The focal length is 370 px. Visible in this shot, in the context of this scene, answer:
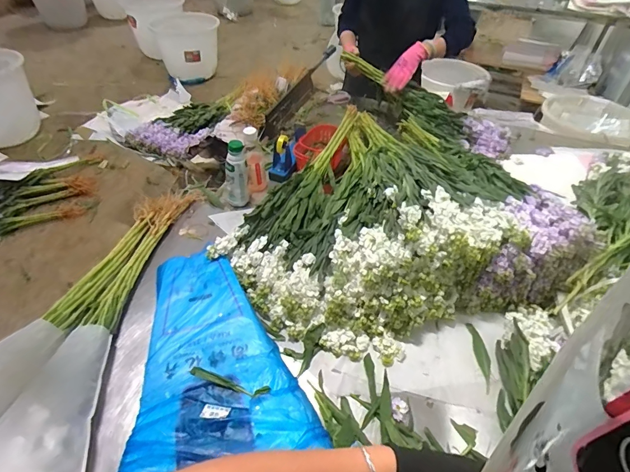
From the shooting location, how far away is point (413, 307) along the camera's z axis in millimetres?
774

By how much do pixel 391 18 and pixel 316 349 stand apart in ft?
4.309

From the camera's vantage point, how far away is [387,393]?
2.326 ft

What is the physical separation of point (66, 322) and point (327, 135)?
968 millimetres

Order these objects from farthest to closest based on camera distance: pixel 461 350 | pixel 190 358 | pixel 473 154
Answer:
1. pixel 473 154
2. pixel 461 350
3. pixel 190 358

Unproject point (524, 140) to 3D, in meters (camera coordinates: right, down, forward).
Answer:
(0.797, -0.364, 1.422)

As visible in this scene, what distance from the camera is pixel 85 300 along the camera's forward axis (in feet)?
2.599

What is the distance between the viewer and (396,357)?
0.790 meters

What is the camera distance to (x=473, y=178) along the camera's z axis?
97.2 centimetres

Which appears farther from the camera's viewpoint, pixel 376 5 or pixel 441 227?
pixel 376 5

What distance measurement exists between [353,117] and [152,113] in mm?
1462

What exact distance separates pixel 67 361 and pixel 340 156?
3.104 ft

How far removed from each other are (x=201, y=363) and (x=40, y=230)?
1.614 metres

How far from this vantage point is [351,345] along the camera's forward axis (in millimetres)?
775

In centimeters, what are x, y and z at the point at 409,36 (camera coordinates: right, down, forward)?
(37.1, -78.4, 145.3)

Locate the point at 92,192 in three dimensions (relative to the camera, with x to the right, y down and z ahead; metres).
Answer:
(-1.498, -0.291, 2.433)

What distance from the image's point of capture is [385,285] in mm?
770

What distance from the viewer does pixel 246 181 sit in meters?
1.082

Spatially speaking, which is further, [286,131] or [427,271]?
[286,131]

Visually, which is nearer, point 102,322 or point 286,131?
point 102,322

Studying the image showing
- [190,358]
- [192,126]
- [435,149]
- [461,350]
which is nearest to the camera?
[190,358]

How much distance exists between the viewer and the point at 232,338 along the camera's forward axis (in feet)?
2.402

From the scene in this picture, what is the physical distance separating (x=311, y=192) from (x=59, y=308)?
643mm
